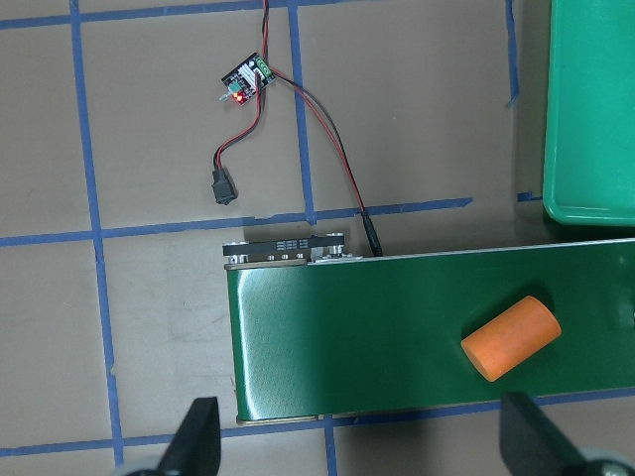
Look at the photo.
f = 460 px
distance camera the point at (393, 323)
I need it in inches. Depth: 18 inches.
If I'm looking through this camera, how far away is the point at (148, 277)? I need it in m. Estimated at 0.52 meters.
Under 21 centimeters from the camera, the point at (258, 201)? No
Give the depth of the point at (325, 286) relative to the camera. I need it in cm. Around 45 centimeters.
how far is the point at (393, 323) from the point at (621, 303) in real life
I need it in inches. About 9 inches.
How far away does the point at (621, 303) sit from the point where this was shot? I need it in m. It's roughly 0.46 meters from the lens.
